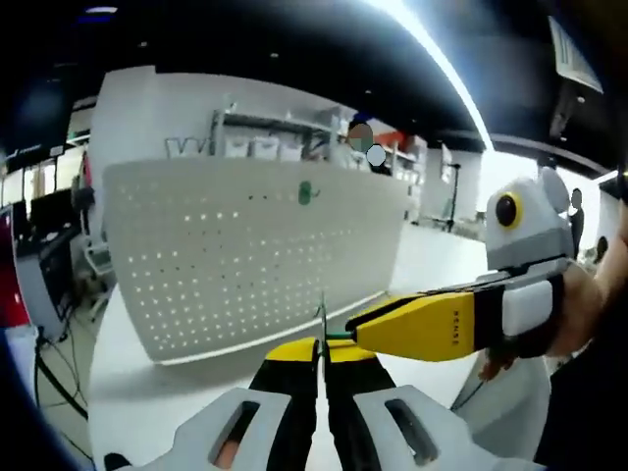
Range to point <260, 304>? Use inches.
Along the camera's viewing axis, point <260, 304> is 15.1 in out.
Point <350, 247> further away than point <195, 106>?
nope
What's the as-the-crow-flies distance from point <412, 111> to point <195, 106>? Use inches.
The direct distance between point <412, 111> and point <195, 106> works out to 146.2 in.
distance from camera to point <292, 117>? Use inches.
The estimated depth of point <292, 117> from the camera is 109.0 in.
Checking: how far is point <412, 111> from my camera right now? Use inches.
The image puts point <412, 111> at a depth of 125.4 in.
i need the depth for point <300, 230>
Use inches.
In camera coordinates, point <300, 230> has a depth of 15.5 in.
